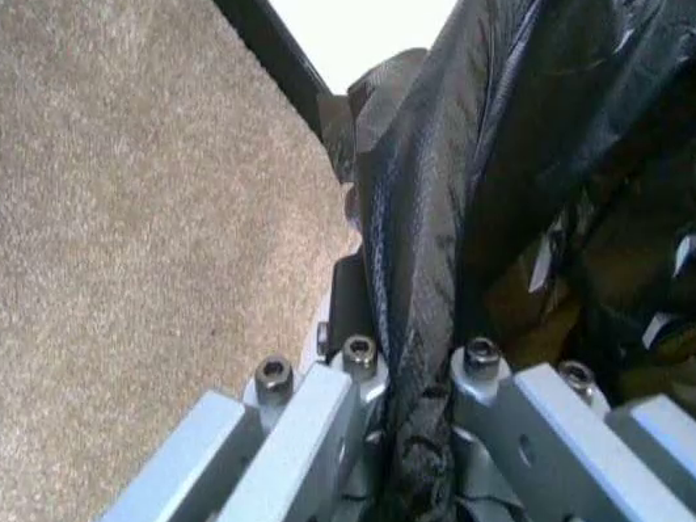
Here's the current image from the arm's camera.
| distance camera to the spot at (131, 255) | 36.0 centimeters |
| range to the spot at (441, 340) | 9.2 centimeters |
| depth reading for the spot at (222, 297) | 42.6 centimeters |
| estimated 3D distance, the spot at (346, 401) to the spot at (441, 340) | 2.4 centimeters |
